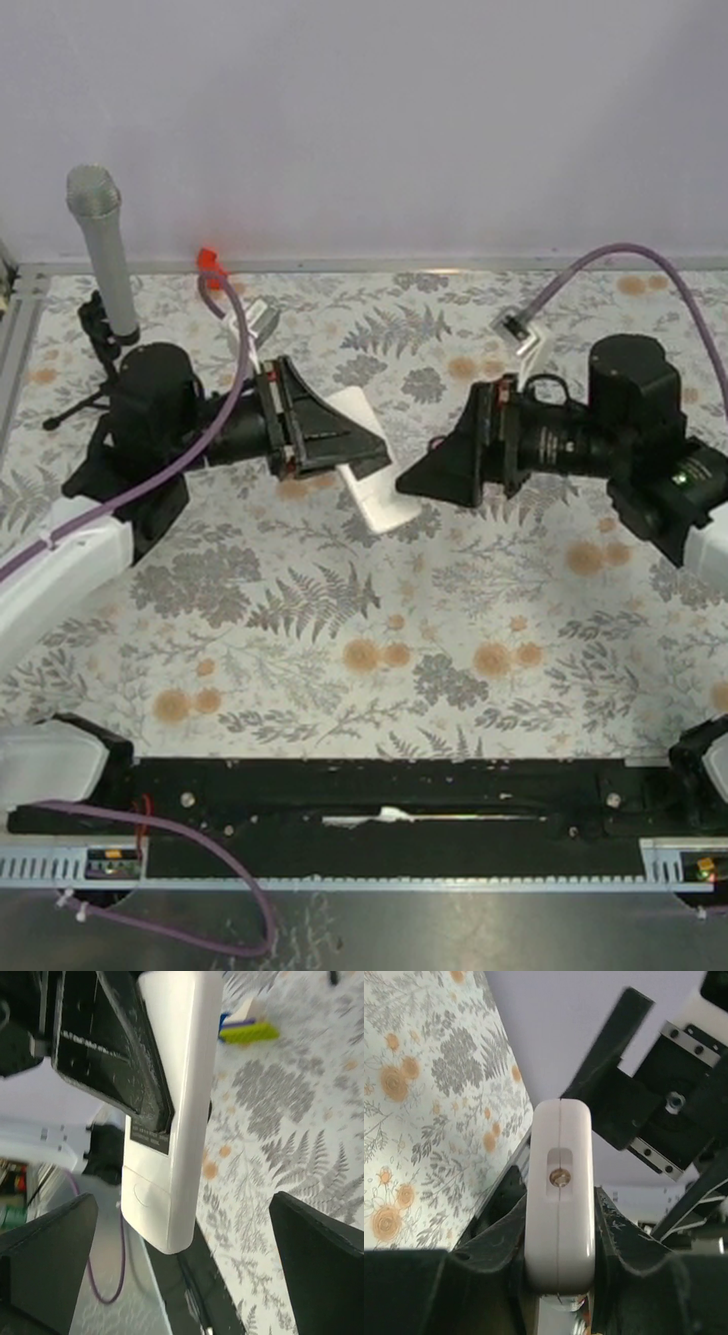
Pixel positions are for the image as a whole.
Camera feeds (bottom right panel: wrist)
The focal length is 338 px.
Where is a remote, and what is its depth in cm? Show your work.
Location: (559, 1195)
Edge pixels: (559, 1100), (559, 1293)
Size in pixels = 1293 - 1100 = 193 px
True size ~ 5.1 cm
Distance from the camera = focal length * true size / size in pixels = 338 * 5.1 / 193 = 8.9 cm
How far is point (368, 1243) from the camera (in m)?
0.359
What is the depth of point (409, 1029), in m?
0.457
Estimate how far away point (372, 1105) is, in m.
0.387
